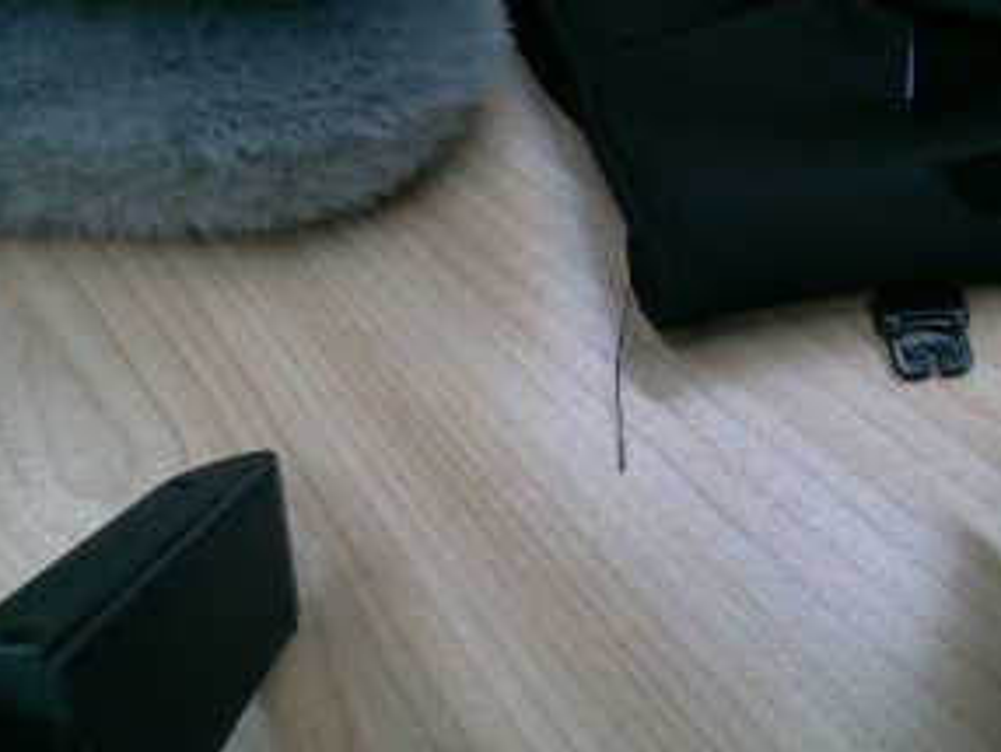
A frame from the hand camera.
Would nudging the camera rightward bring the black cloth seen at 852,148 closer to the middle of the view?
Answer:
yes
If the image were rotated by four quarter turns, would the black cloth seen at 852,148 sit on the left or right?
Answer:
right
